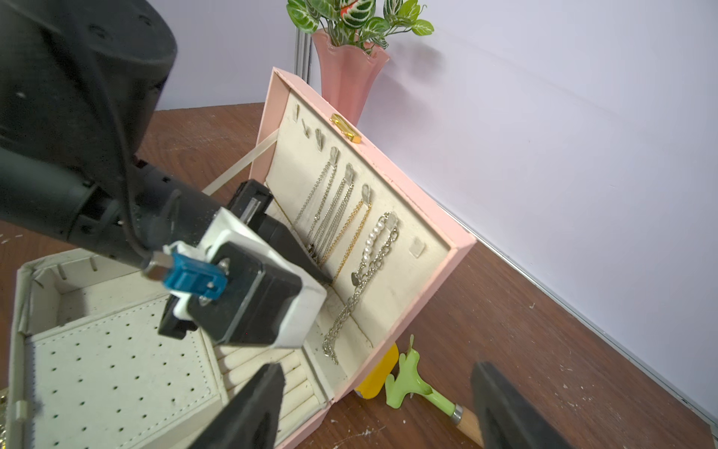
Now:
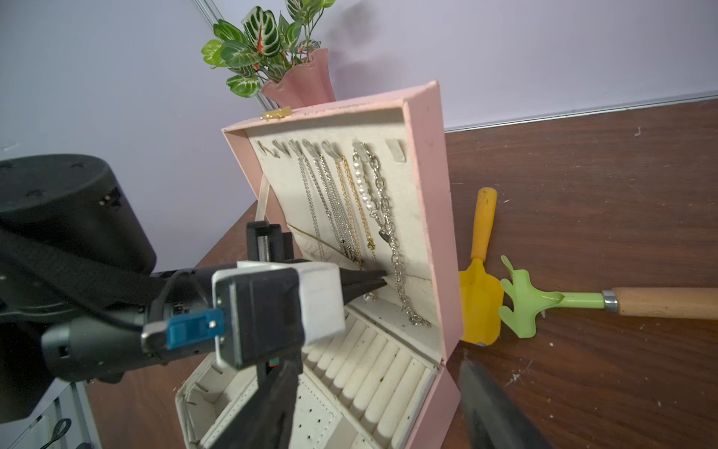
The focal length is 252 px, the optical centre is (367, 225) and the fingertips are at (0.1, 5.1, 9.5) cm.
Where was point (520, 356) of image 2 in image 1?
[379, 418]
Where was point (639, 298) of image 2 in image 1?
[473, 424]
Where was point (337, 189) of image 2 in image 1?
[343, 214]
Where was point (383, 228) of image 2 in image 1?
[359, 275]
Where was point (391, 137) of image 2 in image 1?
[422, 239]
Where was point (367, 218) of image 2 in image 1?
[351, 256]
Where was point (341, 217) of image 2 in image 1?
[328, 232]
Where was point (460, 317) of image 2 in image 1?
[366, 374]
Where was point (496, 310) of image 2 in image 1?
[385, 374]
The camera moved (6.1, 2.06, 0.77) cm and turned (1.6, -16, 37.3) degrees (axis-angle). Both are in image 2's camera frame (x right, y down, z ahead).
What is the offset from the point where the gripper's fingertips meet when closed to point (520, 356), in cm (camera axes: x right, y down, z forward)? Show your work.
Match in image 1: (379, 418)
Lens distortion: small, but non-square pixels can throw off triangulation
Depth ≈ 24.0 cm
Right of the camera ≈ 14.6 cm
Down from the camera ≈ 11.6 cm
Offset = (right, down, depth) − fingertips = (14.6, 11.6, 24.0) − (0.1, 5.1, 9.5) = (14.5, 6.5, 14.5) cm
Between the fingers? no
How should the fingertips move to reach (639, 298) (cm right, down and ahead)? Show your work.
Match in image 1: (473, 424)
Lens distortion: small, but non-square pixels can throw off triangulation
Depth ≈ 21.7 cm
Right of the camera ≈ 23.5 cm
Down from the camera ≈ 5.9 cm
Offset = (right, down, depth) − fingertips = (23.5, 5.9, 21.7) − (0.1, 5.1, 9.5) = (23.4, 0.8, 12.2) cm
Between the fingers? no
